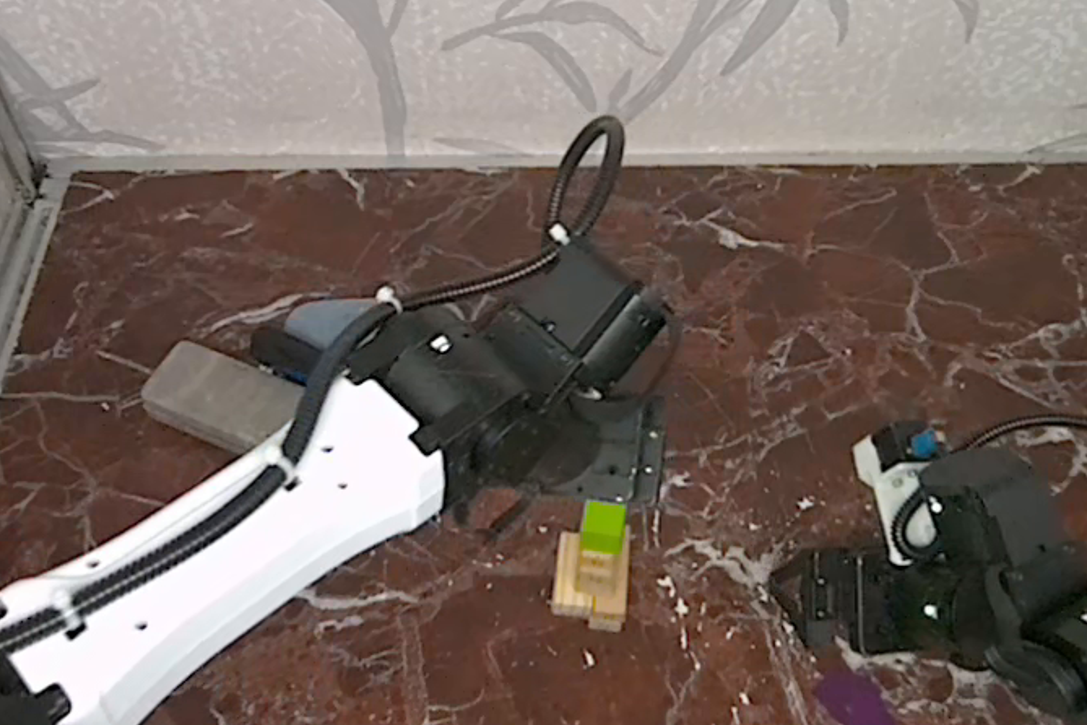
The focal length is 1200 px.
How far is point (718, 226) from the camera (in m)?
1.19
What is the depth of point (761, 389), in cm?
106.9
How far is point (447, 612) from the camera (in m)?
0.93
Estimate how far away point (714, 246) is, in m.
1.18
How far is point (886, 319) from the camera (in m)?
1.12
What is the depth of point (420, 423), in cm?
51.5
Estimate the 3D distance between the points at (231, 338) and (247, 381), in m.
0.08
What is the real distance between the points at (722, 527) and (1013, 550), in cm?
34.2
